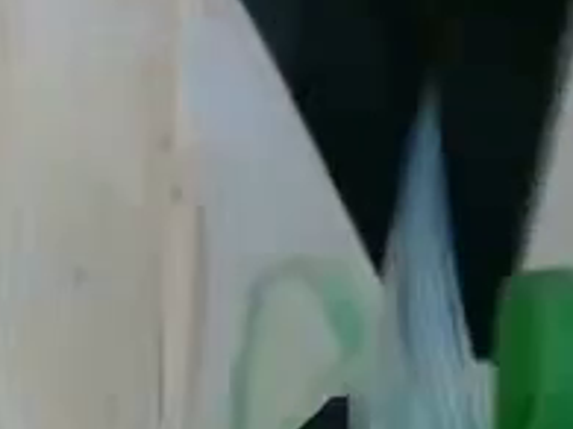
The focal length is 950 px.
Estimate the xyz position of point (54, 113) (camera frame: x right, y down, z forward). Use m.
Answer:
(-0.061, -0.027, 0.258)

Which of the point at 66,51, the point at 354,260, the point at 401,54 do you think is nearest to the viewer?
the point at 401,54

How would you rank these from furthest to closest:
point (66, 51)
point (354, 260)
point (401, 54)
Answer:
point (66, 51) → point (354, 260) → point (401, 54)

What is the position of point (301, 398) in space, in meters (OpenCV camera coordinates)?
(0.004, 0.045, 0.229)

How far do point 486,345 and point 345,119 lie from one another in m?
0.027

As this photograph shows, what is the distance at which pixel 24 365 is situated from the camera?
24.1 centimetres

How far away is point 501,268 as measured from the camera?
9.5 cm

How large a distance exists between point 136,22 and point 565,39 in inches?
7.65

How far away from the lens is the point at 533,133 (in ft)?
0.287

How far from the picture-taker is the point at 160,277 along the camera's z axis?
0.794 feet

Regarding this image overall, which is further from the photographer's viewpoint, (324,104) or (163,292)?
(163,292)

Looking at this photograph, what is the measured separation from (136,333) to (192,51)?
0.076 meters

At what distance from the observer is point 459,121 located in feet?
0.289

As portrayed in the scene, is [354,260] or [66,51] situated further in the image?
[66,51]

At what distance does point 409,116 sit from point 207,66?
6.71 inches

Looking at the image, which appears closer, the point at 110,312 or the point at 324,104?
the point at 324,104

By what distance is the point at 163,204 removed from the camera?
0.811ft

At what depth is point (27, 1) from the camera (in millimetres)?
268

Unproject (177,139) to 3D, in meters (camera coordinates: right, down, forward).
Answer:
(-0.028, -0.019, 0.251)

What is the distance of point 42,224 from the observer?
0.250 m

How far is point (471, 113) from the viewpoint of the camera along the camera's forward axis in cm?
8.7

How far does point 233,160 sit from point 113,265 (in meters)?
0.041
